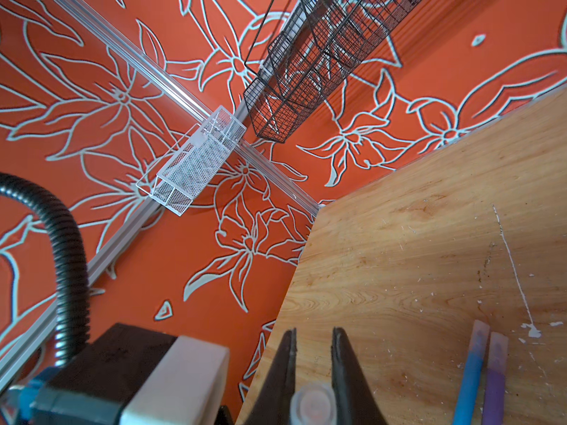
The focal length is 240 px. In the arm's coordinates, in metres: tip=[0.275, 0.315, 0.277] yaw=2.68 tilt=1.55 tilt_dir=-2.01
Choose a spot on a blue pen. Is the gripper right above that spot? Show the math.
Blue pen: pixel (482, 329)
Going straight down, the gripper lands at: (311, 341)
Gap right in the picture ≈ 0.007 m
Gap up in the picture ≈ 0.116 m
Picture right, in the arm's axes = (cos(yaw), sin(yaw)) = (cos(2.68), sin(2.68)) = (-0.895, 0.445)
Picture up, in the arm's axes = (-sin(yaw), cos(yaw)) = (-0.445, -0.895)
Move = gap right · picture right + gap up · picture up = 0.007 · (-0.895, 0.445) + 0.116 · (-0.445, -0.895) = (-0.058, -0.101) m
New position = tip + move = (0.275, 0.315) + (-0.058, -0.101) = (0.217, 0.214) m
Distance to move = √((-0.058)² + (-0.101)²) = 0.116 m
Lined up (within 0.02 m)? 0.116 ≥ 0.02, so no
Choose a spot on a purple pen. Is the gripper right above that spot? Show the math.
Purple pen: pixel (493, 400)
Going straight down, the gripper lands at: (311, 341)
Gap right in the picture ≈ -0.019 m, ignoring height (the point only appears right of the landing spot because of the viewpoint)
Gap up in the picture ≈ 0.058 m, ignoring height (the point only appears below the landing spot because of the viewpoint)
Picture right, in the arm's axes = (cos(yaw), sin(yaw)) = (cos(2.68), sin(2.68)) = (-0.895, 0.445)
Picture up, in the arm's axes = (-sin(yaw), cos(yaw)) = (-0.445, -0.895)
Move = gap right · picture right + gap up · picture up = -0.019 · (-0.895, 0.445) + 0.058 · (-0.445, -0.895) = (-0.009, -0.060) m
New position = tip + move = (0.275, 0.315) + (-0.009, -0.060) = (0.266, 0.255) m
Distance to move = √((-0.009)² + (-0.060)²) = 0.061 m
Lined up (within 0.02 m)? 0.061 ≥ 0.02, so no
